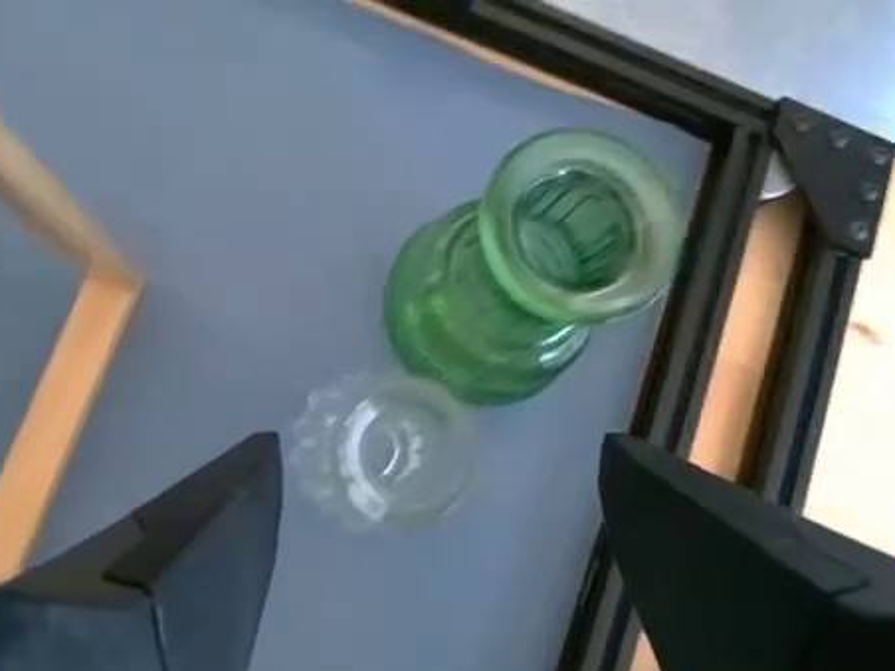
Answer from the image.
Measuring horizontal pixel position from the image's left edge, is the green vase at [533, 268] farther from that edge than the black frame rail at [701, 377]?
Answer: No.
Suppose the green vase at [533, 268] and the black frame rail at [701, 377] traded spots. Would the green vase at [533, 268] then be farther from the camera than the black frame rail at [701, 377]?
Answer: Yes.
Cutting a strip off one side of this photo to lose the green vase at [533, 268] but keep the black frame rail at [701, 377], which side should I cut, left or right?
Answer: Left.
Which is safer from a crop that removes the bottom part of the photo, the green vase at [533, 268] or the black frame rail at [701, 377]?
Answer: The green vase.
